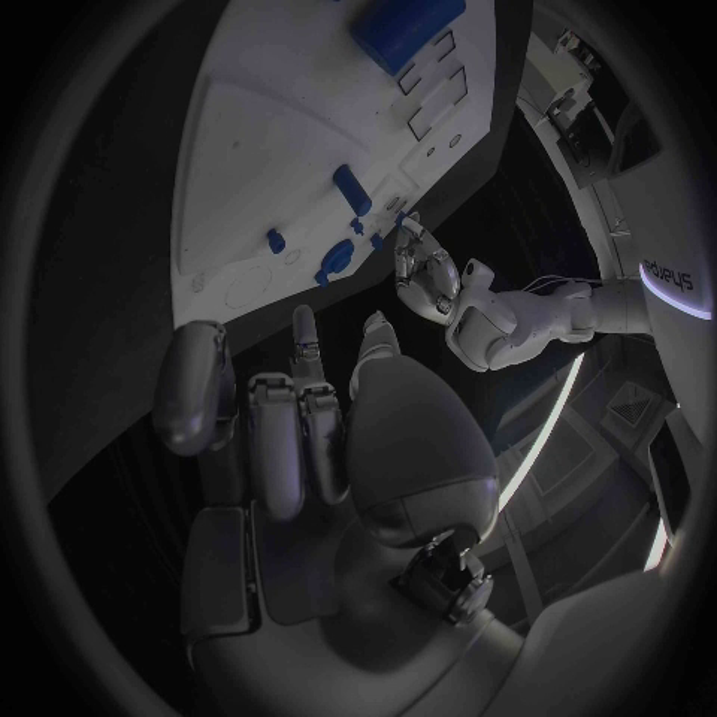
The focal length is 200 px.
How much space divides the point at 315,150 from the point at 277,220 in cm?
6.2

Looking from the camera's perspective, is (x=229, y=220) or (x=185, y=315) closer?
(x=229, y=220)

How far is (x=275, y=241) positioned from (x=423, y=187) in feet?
1.006

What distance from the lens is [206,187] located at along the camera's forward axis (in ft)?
0.278

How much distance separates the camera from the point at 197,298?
174 millimetres

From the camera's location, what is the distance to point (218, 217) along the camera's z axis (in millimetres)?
109

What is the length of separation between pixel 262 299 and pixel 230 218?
0.597 ft

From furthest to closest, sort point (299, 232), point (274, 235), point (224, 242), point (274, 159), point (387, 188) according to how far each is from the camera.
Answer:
1. point (387, 188)
2. point (299, 232)
3. point (274, 235)
4. point (224, 242)
5. point (274, 159)

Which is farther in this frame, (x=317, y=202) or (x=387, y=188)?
(x=387, y=188)

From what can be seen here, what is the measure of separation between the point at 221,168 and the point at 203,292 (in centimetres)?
12.7

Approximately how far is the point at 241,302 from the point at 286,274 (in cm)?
7.5

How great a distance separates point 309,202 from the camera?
0.169 meters

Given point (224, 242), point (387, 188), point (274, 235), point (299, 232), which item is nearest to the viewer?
point (224, 242)

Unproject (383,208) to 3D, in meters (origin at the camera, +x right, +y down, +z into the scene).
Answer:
(0.052, -0.203, 0.304)

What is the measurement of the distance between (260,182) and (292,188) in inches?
1.27

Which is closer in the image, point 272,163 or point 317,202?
point 272,163

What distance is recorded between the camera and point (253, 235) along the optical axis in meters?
0.151

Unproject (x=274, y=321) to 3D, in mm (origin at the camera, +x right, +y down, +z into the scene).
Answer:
(-177, -65, 434)

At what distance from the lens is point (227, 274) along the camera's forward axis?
0.185m

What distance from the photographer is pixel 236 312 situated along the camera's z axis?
0.866 feet

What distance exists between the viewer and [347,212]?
246 mm

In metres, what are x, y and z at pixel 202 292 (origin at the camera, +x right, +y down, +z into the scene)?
(-0.158, -0.056, 0.174)

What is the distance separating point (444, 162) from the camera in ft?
0.858
